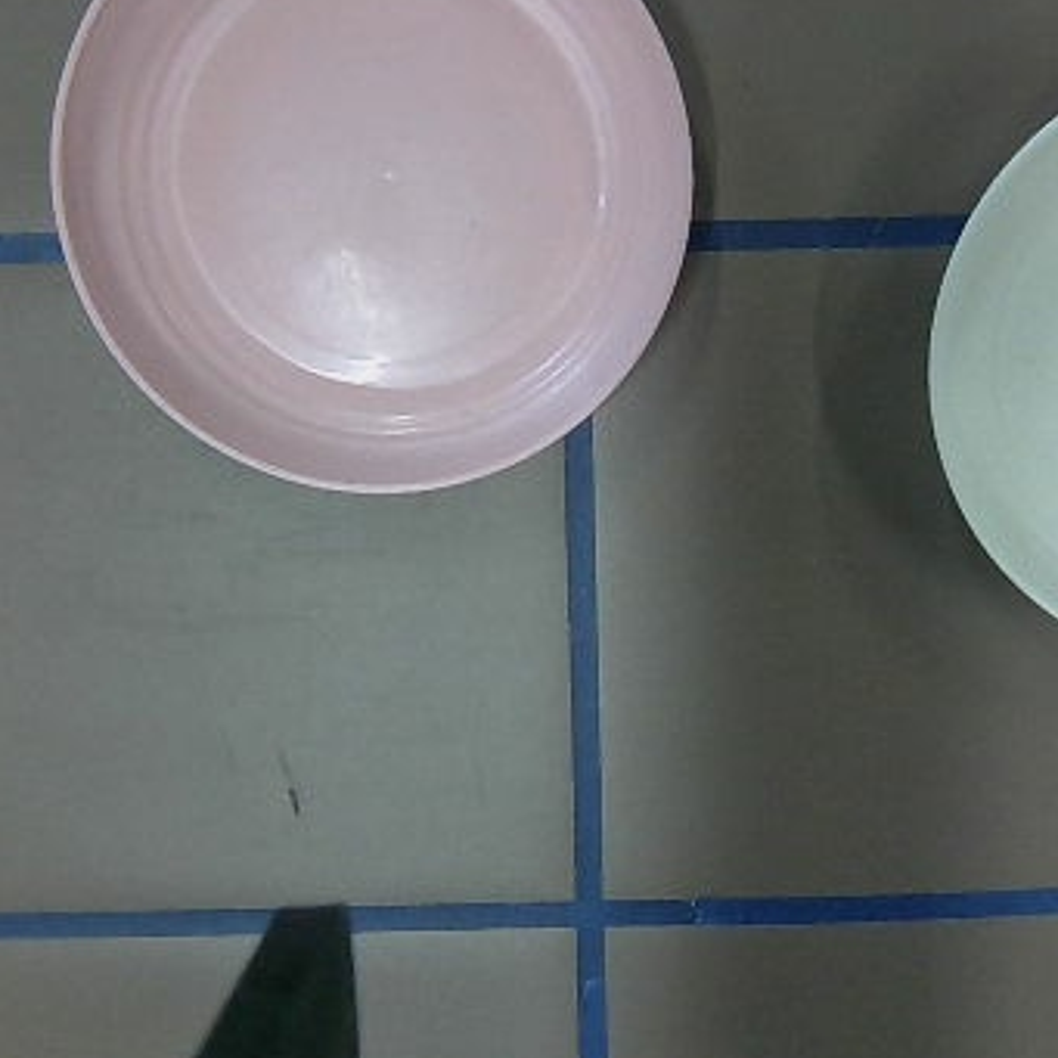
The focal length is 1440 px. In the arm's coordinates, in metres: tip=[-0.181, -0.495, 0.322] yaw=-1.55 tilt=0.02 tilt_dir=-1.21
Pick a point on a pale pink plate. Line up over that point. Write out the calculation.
Pale pink plate: pixel (370, 144)
Where the gripper would land: (700, 478)
Offset right in the picture ≈ -0.106 m
Offset up in the picture ≈ 0.115 m
Picture right, in the arm's axes = (cos(yaw), sin(yaw)) = (cos(-1.55), sin(-1.55)) = (0.021, -1.000)
Picture up, in the arm's axes = (-sin(yaw), cos(yaw)) = (1.000, 0.021)
Move = offset right × picture right + offset up × picture up = -0.106 × (0.021, -1.000) + 0.115 × (1.000, 0.021) = (0.113, 0.108) m
Target = tip + move = (-0.181, -0.495) + (0.113, 0.108) = (-0.068, -0.387) m
Distance to move = √(0.113² + 0.108²) = 0.156 m
Already lined up (within 0.02 m)? 0.156 ≥ 0.02, so no
